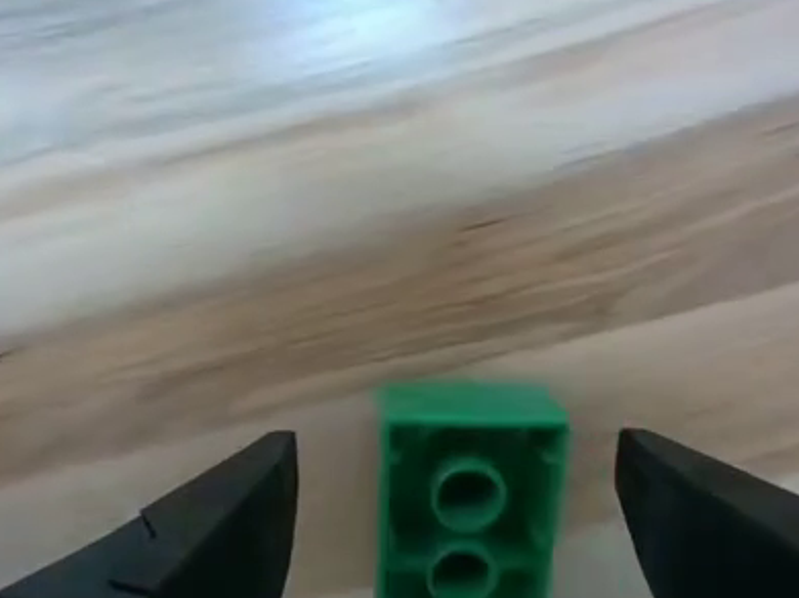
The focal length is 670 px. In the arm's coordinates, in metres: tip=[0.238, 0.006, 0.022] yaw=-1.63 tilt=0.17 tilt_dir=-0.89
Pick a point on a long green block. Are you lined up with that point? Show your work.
Long green block: pixel (466, 547)
Going straight down, the gripper lands at: (452, 455)
Offset right in the picture ≈ 0.003 m
Offset up in the picture ≈ -0.017 m
Picture right, in the arm's axes = (cos(yaw), sin(yaw)) = (cos(-1.63), sin(-1.63)) = (-0.059, -0.998)
Picture up, in the arm's axes = (-sin(yaw), cos(yaw)) = (0.998, -0.059)
Move = offset right × picture right + offset up × picture up = 0.003 × (-0.059, -0.998) + (-0.017) × (0.998, -0.059) = (-0.017, -0.002) m
New position = tip + move = (0.238, 0.006) + (-0.017, -0.002) = (0.221, 0.004) m
Distance to move = √((-0.017)² + (-0.002)²) = 0.017 m
Lined up (within 0.02 m)? 0.017 < 0.02, so yes
